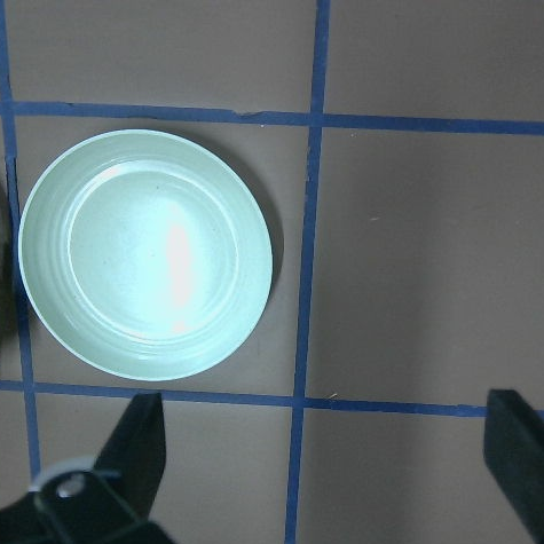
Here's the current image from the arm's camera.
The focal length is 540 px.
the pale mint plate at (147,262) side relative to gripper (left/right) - left
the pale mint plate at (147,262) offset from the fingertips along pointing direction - 27 cm
